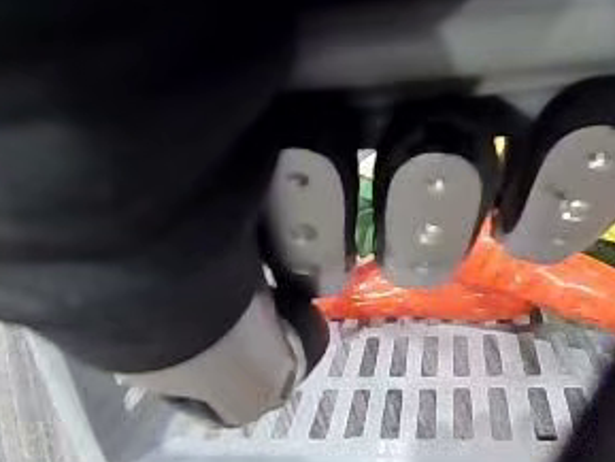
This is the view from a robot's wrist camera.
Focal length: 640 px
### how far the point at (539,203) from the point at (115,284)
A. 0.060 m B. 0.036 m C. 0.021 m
A

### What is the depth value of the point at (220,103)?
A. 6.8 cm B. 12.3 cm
A

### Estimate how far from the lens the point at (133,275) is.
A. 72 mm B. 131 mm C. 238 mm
A

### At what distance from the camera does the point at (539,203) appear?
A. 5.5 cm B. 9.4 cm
B

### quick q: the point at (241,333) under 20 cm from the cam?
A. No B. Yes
B

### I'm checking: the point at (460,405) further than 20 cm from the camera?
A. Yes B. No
A

